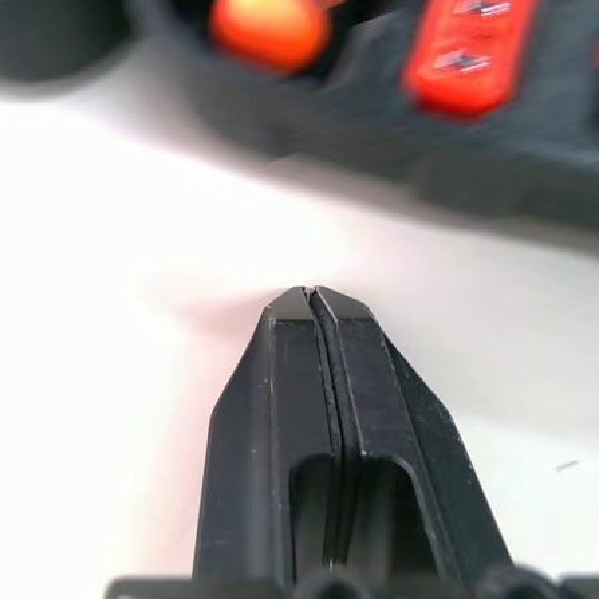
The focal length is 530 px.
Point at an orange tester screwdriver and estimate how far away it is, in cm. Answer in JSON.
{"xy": [276, 22], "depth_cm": 10.0}
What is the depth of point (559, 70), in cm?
9.5
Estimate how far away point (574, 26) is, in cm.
9.8
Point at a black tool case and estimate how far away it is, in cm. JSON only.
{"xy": [539, 157], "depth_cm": 9.0}
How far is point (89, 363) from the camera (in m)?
0.102
